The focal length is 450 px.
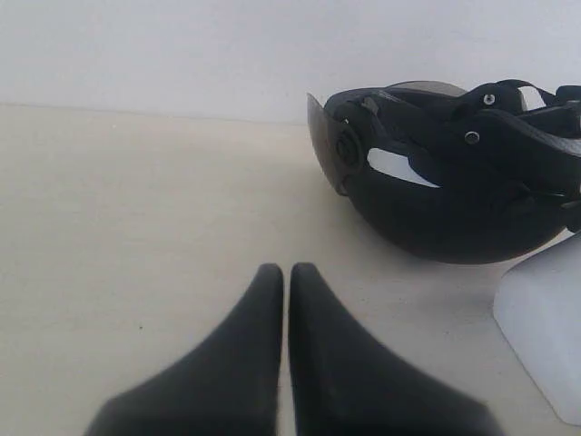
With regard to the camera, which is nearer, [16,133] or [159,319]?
[159,319]

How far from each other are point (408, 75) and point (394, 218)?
382 mm

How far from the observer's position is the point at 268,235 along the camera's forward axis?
450mm

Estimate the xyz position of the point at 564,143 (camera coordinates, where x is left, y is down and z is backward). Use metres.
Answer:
(-0.169, -0.034, -0.278)

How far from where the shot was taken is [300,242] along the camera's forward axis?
445mm

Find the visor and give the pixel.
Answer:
[319, 127]

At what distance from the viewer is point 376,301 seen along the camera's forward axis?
38.7cm

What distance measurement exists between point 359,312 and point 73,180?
34.3 centimetres

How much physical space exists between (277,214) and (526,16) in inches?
18.41

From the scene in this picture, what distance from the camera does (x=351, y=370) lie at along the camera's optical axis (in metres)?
0.07

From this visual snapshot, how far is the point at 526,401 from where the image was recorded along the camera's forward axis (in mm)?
317

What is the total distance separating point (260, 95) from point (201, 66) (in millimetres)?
92

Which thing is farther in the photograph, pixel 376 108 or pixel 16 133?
pixel 16 133

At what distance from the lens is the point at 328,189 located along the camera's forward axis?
543mm

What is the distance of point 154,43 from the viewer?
613 mm

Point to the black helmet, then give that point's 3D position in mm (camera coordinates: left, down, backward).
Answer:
[455, 199], at (-120, 1, -324)

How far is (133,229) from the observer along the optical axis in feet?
1.43

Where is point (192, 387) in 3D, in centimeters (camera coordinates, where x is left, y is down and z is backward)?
(1.3, 2.5, -6.0)

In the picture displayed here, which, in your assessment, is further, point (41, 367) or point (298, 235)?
point (298, 235)
